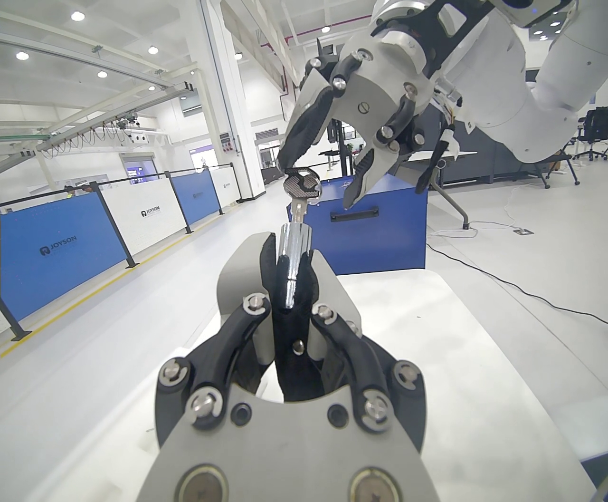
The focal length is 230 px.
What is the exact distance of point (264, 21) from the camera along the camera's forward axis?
4351 mm

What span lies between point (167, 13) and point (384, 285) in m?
5.72

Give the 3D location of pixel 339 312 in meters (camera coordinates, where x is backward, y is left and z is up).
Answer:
(-0.091, -0.019, -0.023)

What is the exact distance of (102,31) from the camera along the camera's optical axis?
3.41 meters

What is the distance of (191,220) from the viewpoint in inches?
180.17

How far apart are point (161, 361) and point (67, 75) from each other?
592.5 centimetres

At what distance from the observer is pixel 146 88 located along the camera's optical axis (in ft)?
15.02

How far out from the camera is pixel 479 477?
21.6cm

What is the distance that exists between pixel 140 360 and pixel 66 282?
219.4 centimetres

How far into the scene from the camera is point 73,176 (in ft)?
15.02

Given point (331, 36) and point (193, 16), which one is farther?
point (331, 36)

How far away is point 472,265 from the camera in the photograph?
5.469 feet

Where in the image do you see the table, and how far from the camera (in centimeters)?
(428, 332), 42.6 centimeters

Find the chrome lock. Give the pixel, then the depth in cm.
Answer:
(295, 236), 12.7 cm

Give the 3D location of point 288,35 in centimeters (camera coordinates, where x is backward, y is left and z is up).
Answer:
(-569.1, 6.7, 576.7)

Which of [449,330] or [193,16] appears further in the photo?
[193,16]

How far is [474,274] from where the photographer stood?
5.155 feet

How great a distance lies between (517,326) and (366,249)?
1.07 meters

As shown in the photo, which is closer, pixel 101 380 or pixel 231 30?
pixel 101 380

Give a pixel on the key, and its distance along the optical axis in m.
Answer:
[302, 187], 0.141 m
